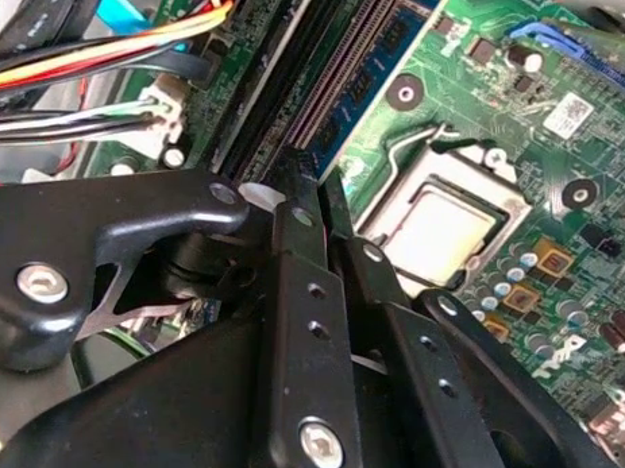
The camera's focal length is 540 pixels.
- Say the depth of the surface at (447, 242).
Options: 7.8 inches | 81.3 inches | 37.2 inches | 17.0 inches
- 7.8 inches
- Which of the surface at (500, 33) or the surface at (70, 290) is the shorter distance from the camera?
Options: the surface at (500, 33) | the surface at (70, 290)
- the surface at (70, 290)
- the depth at the surface at (567, 285)?
Options: 3.5 inches | 8.5 inches | 5.5 inches
- 8.5 inches
- Compute the depth of the surface at (621, 61) in camera coordinates.
Options: 5.6 inches | 2.6 inches
- 5.6 inches
- Give me the depth of the surface at (328, 215).
Options: 5.8 inches | 3.0 inches
- 5.8 inches
- Compute the depth of the surface at (548, 281) in camera coordinates.
Options: 35.9 inches | 73.9 inches | 8.4 inches | 17.4 inches
- 8.4 inches
- Kindly provide the distance between the surface at (548, 281) and the surface at (500, 33).
Options: 0.9 inches | 3.9 inches | 1.5 inches | 2.4 inches
- 3.9 inches
